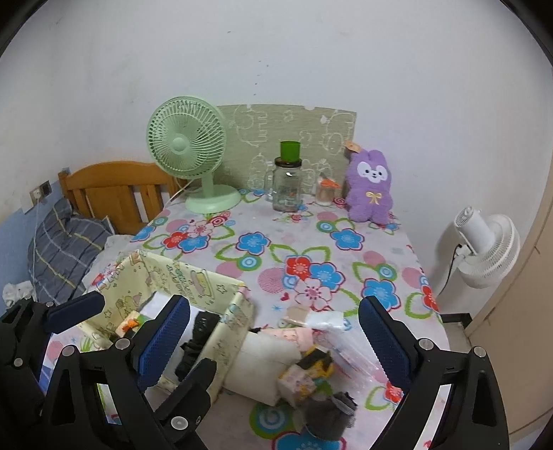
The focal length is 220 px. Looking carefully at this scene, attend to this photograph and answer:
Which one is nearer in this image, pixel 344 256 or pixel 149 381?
pixel 149 381

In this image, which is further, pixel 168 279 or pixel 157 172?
pixel 157 172

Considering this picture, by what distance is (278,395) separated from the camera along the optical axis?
0.650 feet

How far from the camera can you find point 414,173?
0.609 metres

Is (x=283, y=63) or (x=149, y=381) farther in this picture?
(x=283, y=63)

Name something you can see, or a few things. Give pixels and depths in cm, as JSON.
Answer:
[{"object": "purple plush rabbit", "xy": [369, 187], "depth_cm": 54.3}, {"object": "pink cloth", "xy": [297, 336], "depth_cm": 27.8}, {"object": "green desk fan", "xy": [188, 150], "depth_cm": 45.8}, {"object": "small patterned pack", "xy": [297, 381], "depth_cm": 18.7}, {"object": "pale yellow fabric storage box", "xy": [190, 281], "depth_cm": 27.9}, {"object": "white pillow-like block", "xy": [261, 363], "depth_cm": 22.6}]

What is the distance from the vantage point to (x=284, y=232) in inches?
20.38

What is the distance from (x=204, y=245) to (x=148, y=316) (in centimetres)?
21.1

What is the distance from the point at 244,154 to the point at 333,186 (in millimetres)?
303

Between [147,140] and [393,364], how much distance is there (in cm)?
61.5

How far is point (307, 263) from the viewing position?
16.85 inches

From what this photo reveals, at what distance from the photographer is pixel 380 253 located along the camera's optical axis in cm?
45.4

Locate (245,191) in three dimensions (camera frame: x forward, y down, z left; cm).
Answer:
(71.8, -11.1, 10.3)

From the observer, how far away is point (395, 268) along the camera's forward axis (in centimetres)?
41.1

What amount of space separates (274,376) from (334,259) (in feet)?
0.905

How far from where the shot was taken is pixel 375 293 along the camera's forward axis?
14.02 inches

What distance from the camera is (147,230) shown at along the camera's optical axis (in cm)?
51.8

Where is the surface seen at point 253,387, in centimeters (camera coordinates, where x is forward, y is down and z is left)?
(20.3, 18.9, 2.6)
